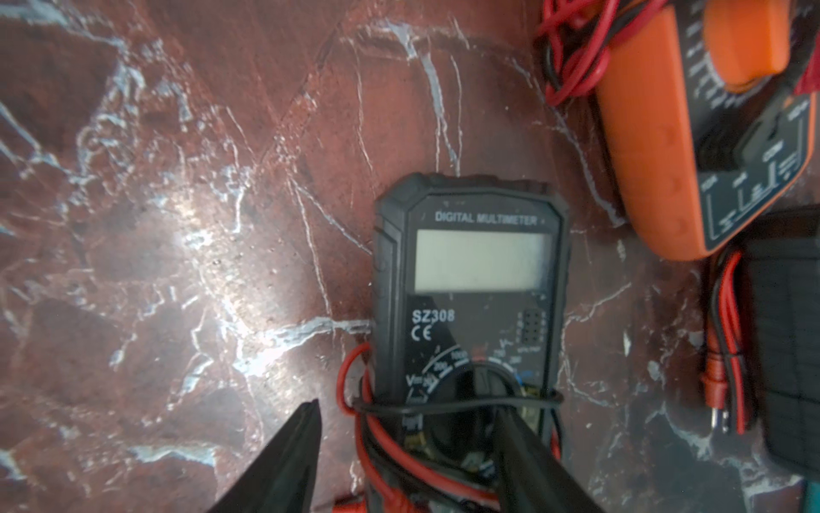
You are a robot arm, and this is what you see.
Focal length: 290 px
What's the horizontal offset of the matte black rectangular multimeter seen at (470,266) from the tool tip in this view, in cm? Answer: Right by 2.0 cm.
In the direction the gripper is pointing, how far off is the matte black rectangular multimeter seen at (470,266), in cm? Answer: 1.4 cm.
